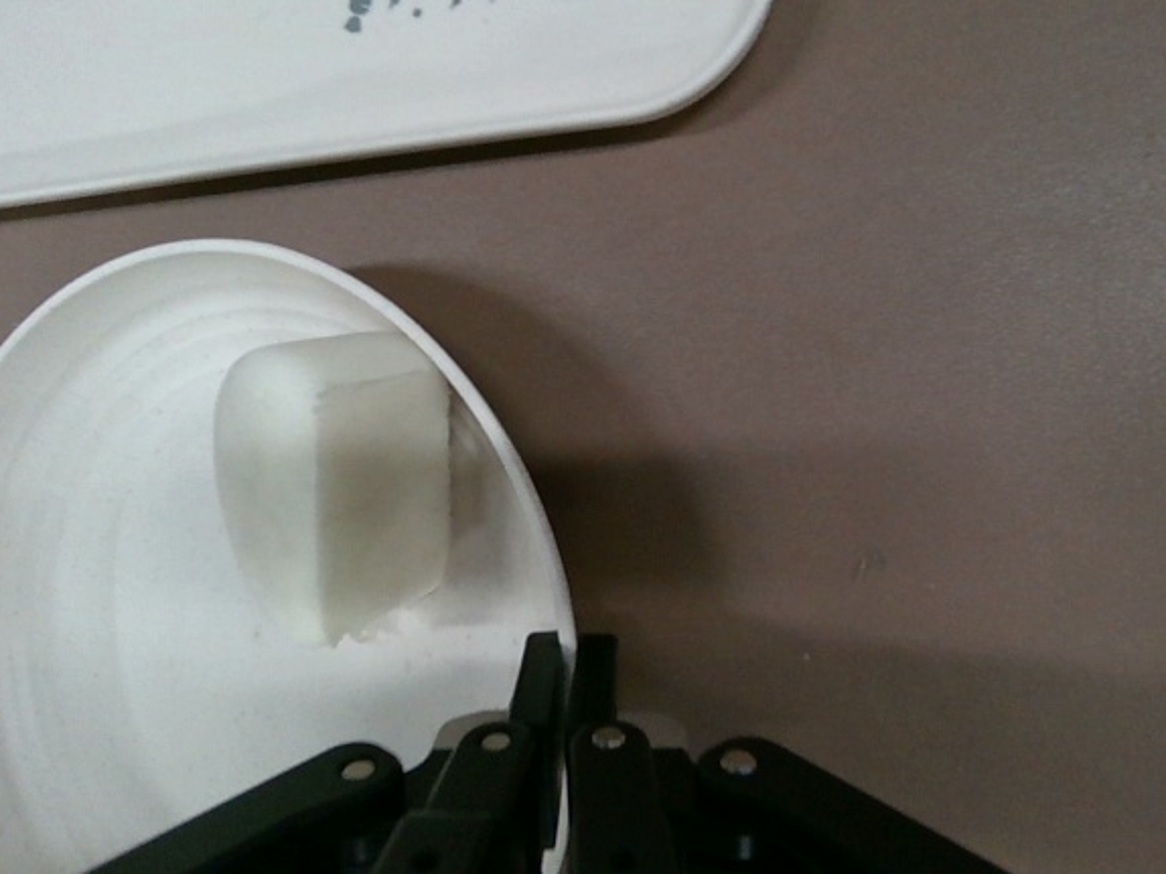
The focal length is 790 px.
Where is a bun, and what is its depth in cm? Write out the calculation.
Pixel: (343, 491)
Opposite edges: (328, 338), (344, 638)
Size in the image = sqrt((344 - 328)^2 + (638 - 338)^2) = 300 px
Physical size: about 6.7 cm
Distance = focal length * physical size / size in the image = 790 * 6.7 / 300 = 17.6 cm
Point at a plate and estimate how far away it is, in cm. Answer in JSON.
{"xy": [112, 572], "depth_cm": 23.1}
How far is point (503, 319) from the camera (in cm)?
19.8
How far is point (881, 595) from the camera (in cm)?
17.1
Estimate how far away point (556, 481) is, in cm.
19.4
